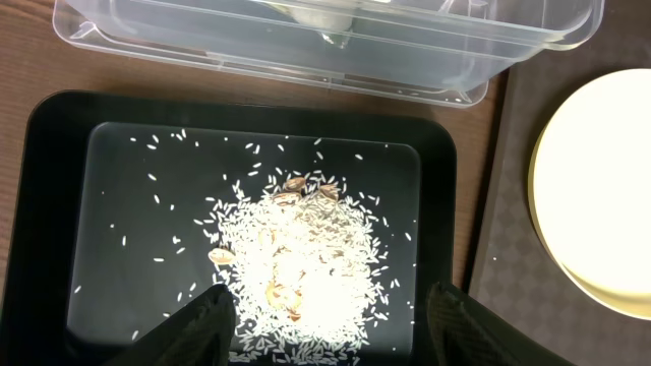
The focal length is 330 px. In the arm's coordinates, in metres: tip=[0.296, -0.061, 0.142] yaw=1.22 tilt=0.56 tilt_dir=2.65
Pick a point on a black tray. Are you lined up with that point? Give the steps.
Black tray: at (37, 340)
Where the gripper would land: (309, 250)
Offset right in the image ≈ -0.175 m
Offset up in the image ≈ -0.057 m
Image right, in the arm's axes = (cos(yaw), sin(yaw)) = (cos(1.22), sin(1.22)) = (0.344, 0.939)
Image up, in the arm's axes = (-sin(yaw), cos(yaw)) = (-0.939, 0.344)
Move = offset right × image right + offset up × image up = -0.175 × (0.344, 0.939) + (-0.057) × (-0.939, 0.344) = (-0.007, -0.184) m
Target = tip + move = (0.296, -0.061) + (-0.007, -0.184) = (0.289, -0.245) m
Length of the move = √((-0.007)² + (-0.184)²) = 0.184 m
Lined up (within 0.02 m)? 0.184 ≥ 0.02, so no
